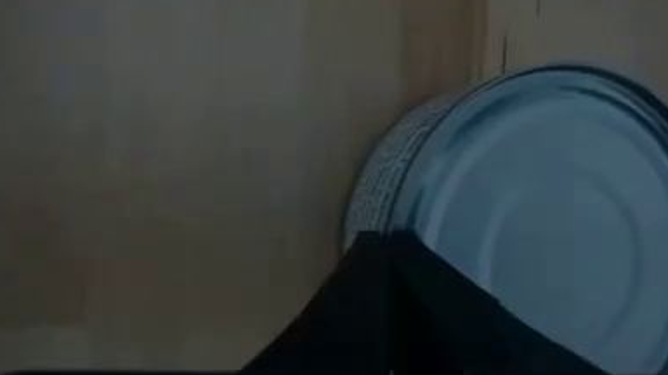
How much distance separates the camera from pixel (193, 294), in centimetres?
12.4 centimetres from the camera.
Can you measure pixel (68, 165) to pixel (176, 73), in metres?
About 0.029 metres.
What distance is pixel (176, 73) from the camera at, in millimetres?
Roughly 120 millimetres from the viewpoint.
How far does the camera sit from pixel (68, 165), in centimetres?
11.5 centimetres or so.
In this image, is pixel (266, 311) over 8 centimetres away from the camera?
Yes
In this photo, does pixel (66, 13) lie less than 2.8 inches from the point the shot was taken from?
No
